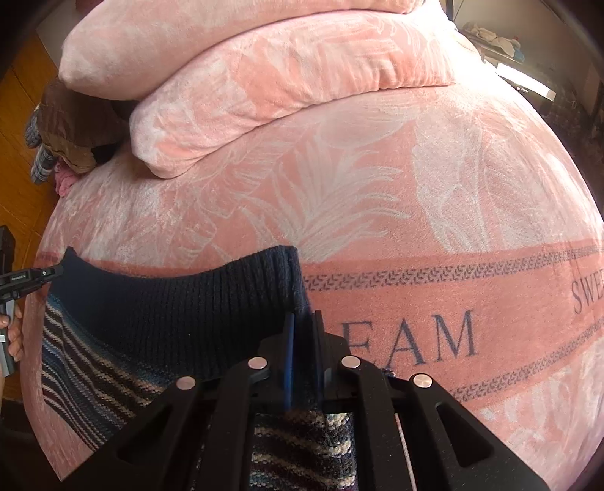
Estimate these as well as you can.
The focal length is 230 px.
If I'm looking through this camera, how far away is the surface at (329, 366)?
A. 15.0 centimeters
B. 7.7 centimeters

B

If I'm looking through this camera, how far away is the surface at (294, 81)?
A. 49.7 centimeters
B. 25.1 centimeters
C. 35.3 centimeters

B

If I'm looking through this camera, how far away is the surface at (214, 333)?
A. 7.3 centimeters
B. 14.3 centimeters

B

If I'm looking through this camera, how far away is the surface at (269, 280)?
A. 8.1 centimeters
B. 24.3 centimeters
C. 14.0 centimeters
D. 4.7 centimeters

C

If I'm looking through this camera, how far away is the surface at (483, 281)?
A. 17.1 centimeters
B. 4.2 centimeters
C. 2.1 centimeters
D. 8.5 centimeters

A

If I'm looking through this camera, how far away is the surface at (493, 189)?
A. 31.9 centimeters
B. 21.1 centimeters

B

